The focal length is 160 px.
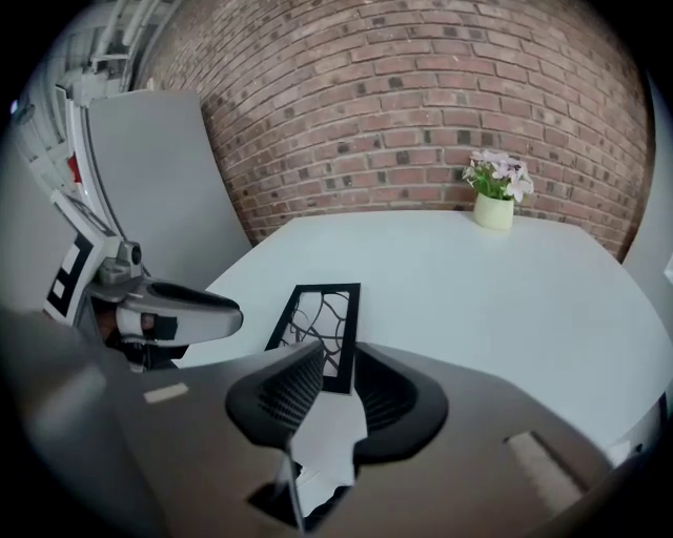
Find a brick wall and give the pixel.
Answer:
(421,96)

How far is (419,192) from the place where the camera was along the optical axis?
1.508 feet

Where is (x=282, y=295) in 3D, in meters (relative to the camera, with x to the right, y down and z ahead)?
(-0.102, 0.056, 0.274)

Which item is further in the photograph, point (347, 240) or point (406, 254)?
point (347, 240)

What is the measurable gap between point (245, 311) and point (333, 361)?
0.193 metres

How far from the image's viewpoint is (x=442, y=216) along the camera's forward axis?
40.8cm

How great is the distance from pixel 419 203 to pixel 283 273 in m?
0.474

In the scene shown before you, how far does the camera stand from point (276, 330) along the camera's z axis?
20.2cm

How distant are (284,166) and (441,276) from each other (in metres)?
0.645

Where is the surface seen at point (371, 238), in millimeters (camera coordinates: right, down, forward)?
(81, -67, 382)

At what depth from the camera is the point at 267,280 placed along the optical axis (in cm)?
32.3

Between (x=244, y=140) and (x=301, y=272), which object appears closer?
(x=301, y=272)

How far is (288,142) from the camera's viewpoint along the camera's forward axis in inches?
19.03

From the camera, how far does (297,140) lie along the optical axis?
1.546ft

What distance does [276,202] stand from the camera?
0.668m

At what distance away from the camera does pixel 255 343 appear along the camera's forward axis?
0.661 ft

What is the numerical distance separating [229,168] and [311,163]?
0.471m

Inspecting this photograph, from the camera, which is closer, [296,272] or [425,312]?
[425,312]
